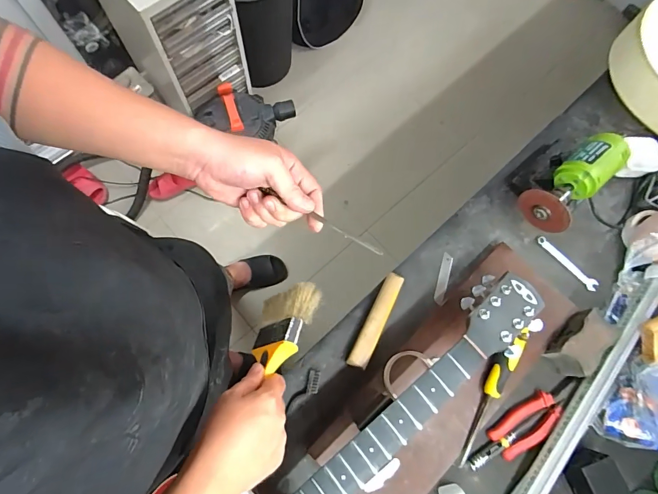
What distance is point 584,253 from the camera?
2.472ft

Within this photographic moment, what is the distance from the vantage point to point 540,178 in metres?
0.749

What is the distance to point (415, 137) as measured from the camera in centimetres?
169.6

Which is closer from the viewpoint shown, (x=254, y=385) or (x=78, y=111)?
(x=78, y=111)

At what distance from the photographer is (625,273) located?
2.330 ft

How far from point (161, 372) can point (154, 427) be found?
44 mm

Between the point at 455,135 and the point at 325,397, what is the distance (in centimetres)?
144.9

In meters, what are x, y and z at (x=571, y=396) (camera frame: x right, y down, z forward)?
(0.401, 0.248, 0.638)

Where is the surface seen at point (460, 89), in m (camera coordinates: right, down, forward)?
(0.617, -0.746, 1.808)

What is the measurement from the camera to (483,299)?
1.978 feet

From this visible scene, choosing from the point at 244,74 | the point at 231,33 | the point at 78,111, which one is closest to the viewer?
the point at 78,111

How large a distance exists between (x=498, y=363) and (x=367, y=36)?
1739mm

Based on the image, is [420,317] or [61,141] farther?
[420,317]

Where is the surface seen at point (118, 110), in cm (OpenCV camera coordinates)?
(-21.0, -13.6, 36.2)

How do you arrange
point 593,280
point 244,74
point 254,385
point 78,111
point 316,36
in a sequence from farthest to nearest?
point 316,36, point 244,74, point 593,280, point 254,385, point 78,111

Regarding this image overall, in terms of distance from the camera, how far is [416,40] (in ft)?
6.304

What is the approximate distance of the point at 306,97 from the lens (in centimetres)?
168.3

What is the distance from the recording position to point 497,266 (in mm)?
700

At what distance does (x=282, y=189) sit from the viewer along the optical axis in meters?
0.398

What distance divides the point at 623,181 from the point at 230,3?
3.671ft

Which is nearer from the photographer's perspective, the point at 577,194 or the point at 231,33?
the point at 577,194

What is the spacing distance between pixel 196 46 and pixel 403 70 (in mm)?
1045

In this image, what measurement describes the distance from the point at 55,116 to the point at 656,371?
87.0cm
